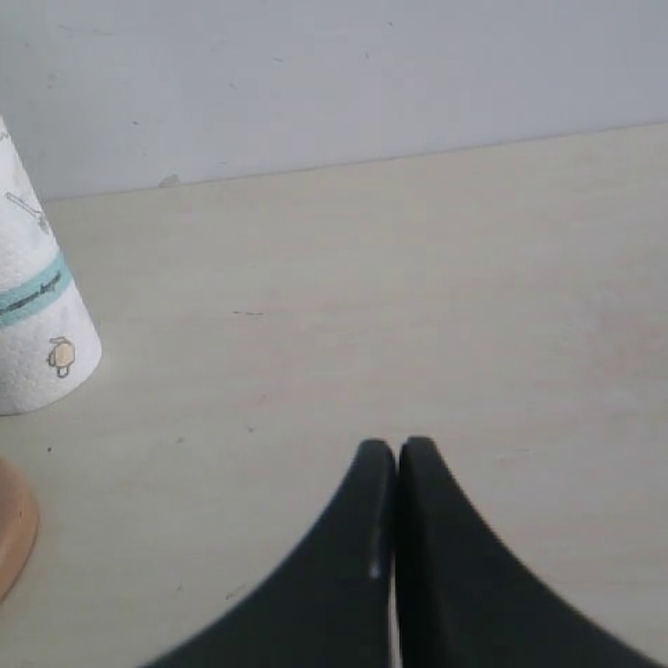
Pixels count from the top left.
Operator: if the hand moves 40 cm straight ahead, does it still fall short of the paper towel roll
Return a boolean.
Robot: false
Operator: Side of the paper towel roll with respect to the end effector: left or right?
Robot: left
